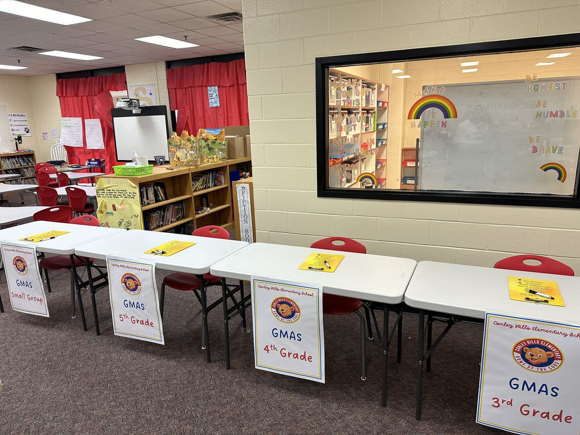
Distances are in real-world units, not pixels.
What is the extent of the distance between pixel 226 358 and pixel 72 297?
1.58 meters

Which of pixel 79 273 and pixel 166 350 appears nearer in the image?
pixel 166 350

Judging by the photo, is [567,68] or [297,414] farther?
[567,68]

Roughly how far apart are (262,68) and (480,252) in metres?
2.22

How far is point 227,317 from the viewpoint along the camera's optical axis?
2.38m

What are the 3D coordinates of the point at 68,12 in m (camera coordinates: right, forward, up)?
(-2.62, 4.66, 2.43)

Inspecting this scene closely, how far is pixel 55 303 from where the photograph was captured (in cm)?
355

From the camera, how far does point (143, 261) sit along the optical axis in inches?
94.7

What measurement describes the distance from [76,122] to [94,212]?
5.03 meters

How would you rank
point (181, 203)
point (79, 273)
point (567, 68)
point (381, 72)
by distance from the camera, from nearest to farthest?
point (567, 68) < point (381, 72) < point (79, 273) < point (181, 203)

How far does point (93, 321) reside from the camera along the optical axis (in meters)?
3.18

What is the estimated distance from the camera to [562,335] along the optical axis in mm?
1571

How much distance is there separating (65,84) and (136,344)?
29.5 ft

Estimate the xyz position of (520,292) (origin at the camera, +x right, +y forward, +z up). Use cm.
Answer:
(108, 184, -35)

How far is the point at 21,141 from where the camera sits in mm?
9984

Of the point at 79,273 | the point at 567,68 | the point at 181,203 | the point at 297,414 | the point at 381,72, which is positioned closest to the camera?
the point at 297,414

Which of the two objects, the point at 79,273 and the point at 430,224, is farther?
the point at 79,273

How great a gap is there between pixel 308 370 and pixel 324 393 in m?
0.26

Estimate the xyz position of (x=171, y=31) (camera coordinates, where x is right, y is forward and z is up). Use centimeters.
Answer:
(-173, 576, 273)

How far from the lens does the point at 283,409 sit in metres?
2.14

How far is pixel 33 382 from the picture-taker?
245 cm

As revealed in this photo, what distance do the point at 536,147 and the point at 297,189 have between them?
5.85 feet

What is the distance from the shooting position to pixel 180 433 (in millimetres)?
1987
